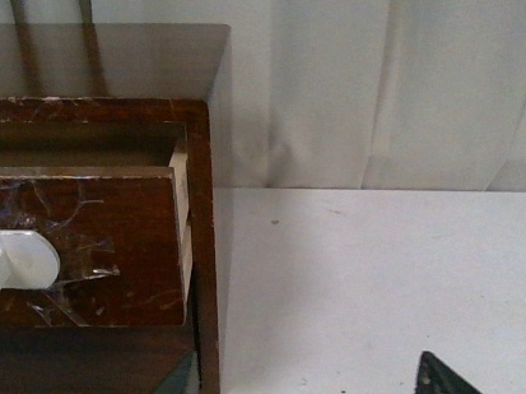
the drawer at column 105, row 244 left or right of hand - Left.
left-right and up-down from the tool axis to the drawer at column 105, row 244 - Left by 74 mm, down by 39 mm.
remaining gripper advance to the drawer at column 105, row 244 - 116 mm.
